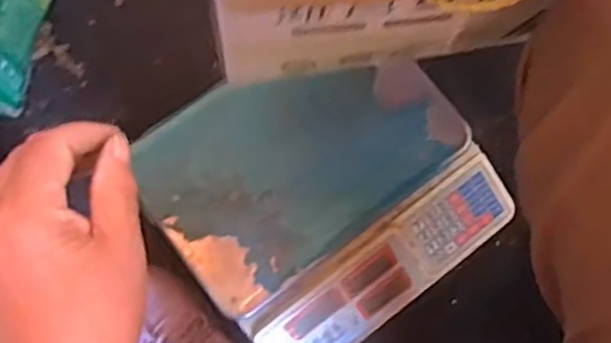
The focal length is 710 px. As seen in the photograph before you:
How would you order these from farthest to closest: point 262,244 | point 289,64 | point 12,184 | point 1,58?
point 1,58 > point 262,244 > point 289,64 > point 12,184

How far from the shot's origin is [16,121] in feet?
3.005

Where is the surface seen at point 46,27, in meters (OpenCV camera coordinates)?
(-0.317, -0.179, 0.933)

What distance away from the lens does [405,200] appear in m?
0.761

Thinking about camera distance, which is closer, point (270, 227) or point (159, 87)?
point (270, 227)

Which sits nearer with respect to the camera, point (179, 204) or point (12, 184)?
point (12, 184)

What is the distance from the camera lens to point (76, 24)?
926 millimetres

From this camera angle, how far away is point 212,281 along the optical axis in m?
0.738

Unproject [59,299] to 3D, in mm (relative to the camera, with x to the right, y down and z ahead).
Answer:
(-98, 52, 300)

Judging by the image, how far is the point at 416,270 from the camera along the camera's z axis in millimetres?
780

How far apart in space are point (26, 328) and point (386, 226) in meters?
0.499

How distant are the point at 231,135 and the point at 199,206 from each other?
8.6cm

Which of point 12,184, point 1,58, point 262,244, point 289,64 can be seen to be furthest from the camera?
point 1,58

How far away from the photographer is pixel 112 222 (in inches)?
12.58

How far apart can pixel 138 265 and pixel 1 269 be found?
0.052 metres

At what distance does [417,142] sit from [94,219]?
477 millimetres

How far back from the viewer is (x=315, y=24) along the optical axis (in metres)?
0.470

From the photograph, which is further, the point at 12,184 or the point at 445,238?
the point at 445,238

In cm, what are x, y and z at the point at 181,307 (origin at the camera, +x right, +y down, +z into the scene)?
(-12.6, 14.3, 75.8)

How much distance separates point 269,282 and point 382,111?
0.217m

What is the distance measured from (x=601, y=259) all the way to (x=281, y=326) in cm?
40.5

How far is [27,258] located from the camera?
0.300 meters

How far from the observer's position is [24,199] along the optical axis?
304 mm
